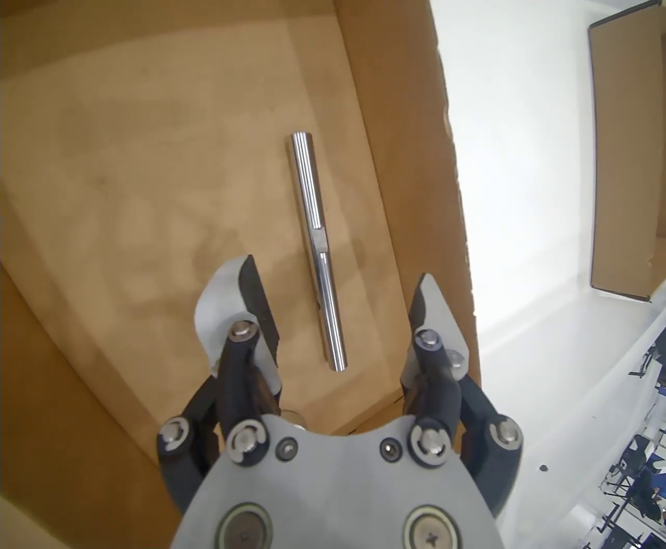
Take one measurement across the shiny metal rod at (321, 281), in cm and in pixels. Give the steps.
Real size ~ 15.6 cm
Opposite edges: (298, 132), (335, 371)
Apparent size = sqrt((335 - 298)**2 + (371 - 132)**2) = 242 px
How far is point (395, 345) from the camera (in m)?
0.209
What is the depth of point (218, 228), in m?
0.141
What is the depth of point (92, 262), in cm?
12.1
